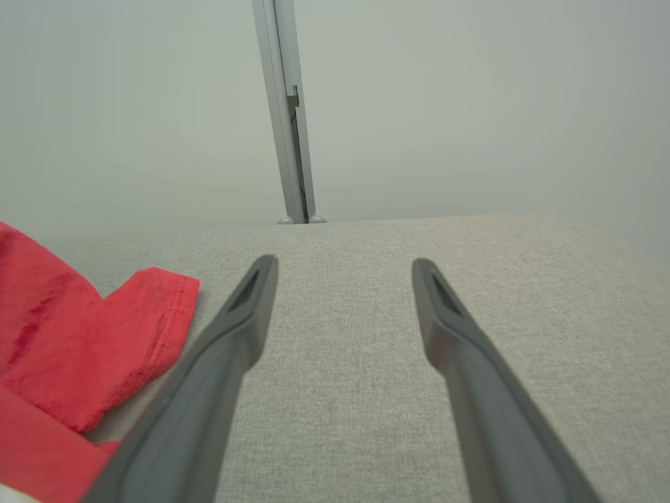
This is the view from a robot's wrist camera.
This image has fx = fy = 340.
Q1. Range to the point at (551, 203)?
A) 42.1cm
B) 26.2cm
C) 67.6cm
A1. C)

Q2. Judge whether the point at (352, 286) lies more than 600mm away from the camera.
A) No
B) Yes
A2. A)

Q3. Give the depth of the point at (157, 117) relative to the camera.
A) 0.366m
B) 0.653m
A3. B)

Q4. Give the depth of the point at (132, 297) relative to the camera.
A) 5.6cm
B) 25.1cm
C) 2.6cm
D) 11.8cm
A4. B)

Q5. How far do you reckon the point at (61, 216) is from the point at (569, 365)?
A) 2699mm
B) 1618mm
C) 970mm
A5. C)

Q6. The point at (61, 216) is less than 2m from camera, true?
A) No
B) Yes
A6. B)

